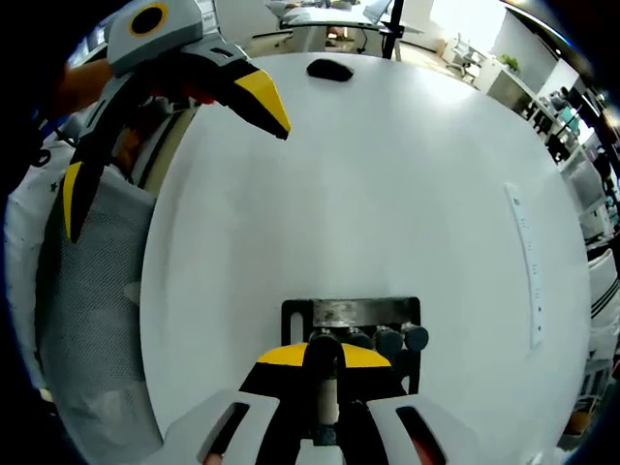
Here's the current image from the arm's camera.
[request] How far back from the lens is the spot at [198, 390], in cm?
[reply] 15.6 centimeters or so.
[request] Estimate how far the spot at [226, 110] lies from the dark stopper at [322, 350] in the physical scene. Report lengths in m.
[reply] 0.383 meters
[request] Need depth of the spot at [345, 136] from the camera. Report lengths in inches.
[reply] Around 10.0 inches.
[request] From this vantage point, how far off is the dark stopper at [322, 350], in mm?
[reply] 113 millimeters from the camera.
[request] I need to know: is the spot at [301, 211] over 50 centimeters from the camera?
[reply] No
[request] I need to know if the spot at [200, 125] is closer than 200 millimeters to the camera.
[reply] No
